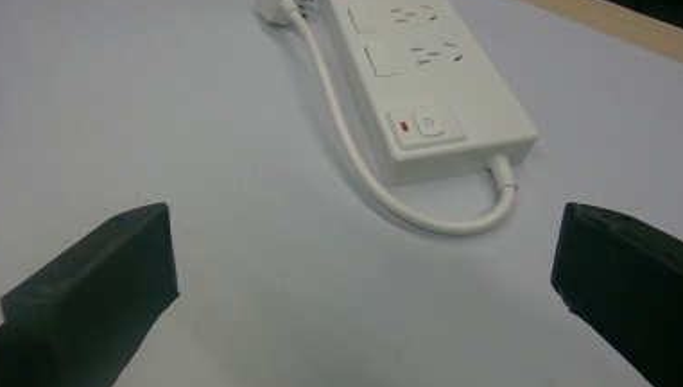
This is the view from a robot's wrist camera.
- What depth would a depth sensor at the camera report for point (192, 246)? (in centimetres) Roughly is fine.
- about 19 centimeters
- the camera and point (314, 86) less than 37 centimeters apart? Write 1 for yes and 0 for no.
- 1
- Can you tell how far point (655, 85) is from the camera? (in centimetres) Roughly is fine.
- about 28 centimeters
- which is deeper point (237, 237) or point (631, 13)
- point (631, 13)
